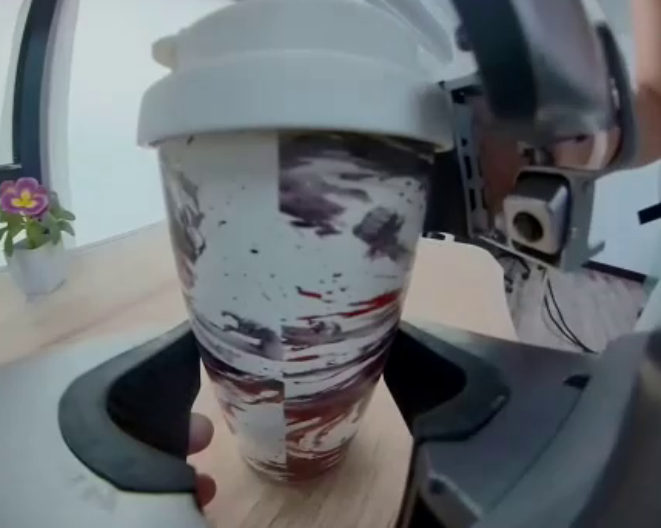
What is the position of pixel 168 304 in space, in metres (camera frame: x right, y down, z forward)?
(-0.185, 0.055, 0.237)

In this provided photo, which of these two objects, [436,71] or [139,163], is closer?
[139,163]

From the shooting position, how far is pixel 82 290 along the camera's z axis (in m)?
0.21

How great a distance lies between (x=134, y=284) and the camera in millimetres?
254

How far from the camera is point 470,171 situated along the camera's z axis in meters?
0.13

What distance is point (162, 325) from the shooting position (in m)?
0.20

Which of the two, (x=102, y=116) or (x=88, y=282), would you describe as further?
(x=102, y=116)

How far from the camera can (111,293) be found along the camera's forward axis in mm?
224

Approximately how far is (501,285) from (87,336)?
51.7cm

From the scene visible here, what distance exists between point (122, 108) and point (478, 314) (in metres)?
1.14

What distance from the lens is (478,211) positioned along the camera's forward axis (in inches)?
5.49

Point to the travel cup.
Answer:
[293, 299]

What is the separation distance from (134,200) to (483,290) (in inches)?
42.62

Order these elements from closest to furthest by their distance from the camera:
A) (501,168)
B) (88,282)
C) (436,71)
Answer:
(501,168) → (88,282) → (436,71)

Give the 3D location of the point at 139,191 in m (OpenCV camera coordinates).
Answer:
(-0.747, -0.256, 0.694)

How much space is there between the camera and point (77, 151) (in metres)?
0.47

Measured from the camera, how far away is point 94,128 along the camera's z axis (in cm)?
47.6

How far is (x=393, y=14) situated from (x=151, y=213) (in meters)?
1.78
